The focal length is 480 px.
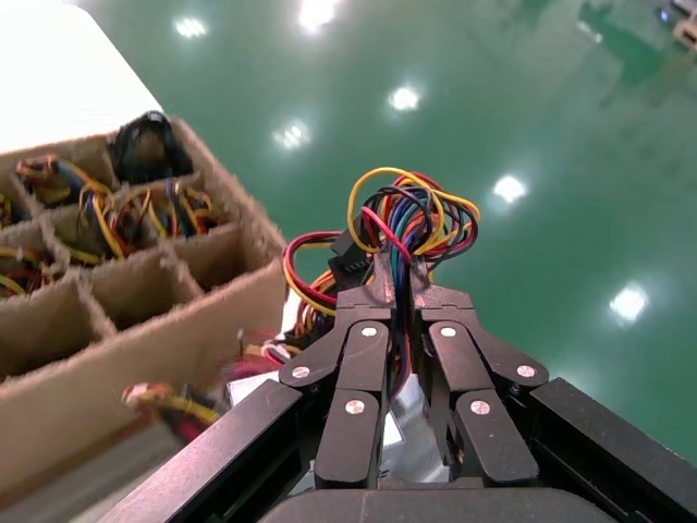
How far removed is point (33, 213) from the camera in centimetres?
51.2

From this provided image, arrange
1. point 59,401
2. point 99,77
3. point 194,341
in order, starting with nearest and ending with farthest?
point 59,401 → point 194,341 → point 99,77

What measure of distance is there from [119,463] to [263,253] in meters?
0.266

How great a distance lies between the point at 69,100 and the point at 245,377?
29.88 inches

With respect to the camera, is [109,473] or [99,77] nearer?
[109,473]

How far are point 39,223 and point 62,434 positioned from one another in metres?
0.213

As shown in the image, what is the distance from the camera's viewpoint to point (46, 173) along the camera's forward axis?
518 mm

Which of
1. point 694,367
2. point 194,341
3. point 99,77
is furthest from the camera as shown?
point 99,77

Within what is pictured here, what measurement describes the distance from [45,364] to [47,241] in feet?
0.440

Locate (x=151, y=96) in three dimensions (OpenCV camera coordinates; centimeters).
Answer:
(-41.0, -34.5, 100.9)

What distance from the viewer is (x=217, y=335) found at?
1.697 feet

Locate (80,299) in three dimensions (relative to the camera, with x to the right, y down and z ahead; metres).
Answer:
(-0.267, 0.038, 0.482)

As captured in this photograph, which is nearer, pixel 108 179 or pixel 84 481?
pixel 84 481

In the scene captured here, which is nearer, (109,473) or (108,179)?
(109,473)

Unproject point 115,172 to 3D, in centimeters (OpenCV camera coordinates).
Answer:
(-27.0, -10.3, 56.3)

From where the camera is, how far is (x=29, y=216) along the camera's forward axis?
52.3cm

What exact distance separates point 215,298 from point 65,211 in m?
0.194

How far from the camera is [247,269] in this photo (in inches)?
23.40

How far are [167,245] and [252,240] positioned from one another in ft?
0.309

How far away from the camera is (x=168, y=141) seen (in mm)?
607

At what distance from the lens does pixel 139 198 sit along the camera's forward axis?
1.816 ft

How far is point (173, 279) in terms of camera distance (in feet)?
1.737

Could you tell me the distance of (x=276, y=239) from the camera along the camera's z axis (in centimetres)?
55.1
